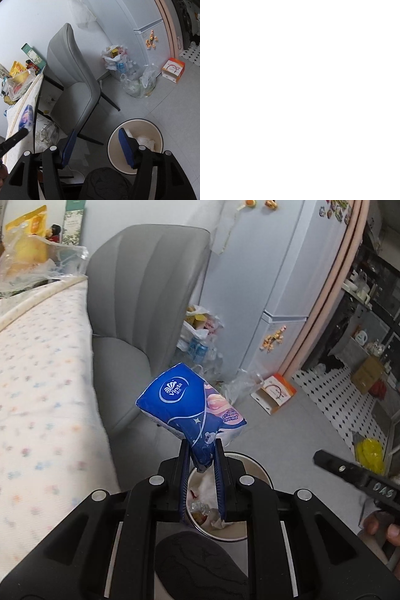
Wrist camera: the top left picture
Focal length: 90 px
What distance is the orange-white box @ (173, 70) from the camera at?
Answer: 68.9 cm
Checking: how far is the pack @ (27, 118) from my camera right now?
Answer: 15.0 cm
i need the depth for the point at (88, 95)
Answer: 61.7 cm
What's the distance to the point at (153, 103) from the camera position?
Answer: 77.8 cm
Checking: how far is the point at (144, 111) from my camera right now?
Answer: 78.8 cm
Now find how far the orange-white box @ (173, 70) is from the grey chair @ (73, 86).
Answer: 97.9 cm
